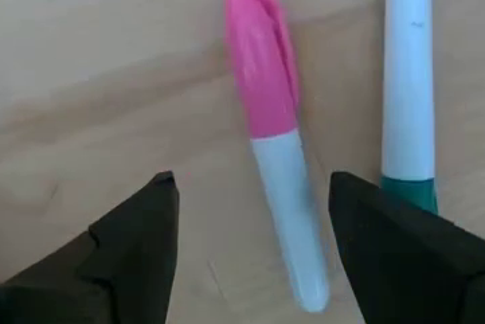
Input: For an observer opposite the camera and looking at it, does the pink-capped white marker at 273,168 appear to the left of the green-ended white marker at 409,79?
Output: no
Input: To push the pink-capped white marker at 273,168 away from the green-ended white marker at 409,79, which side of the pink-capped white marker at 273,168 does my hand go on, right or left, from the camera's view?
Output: right
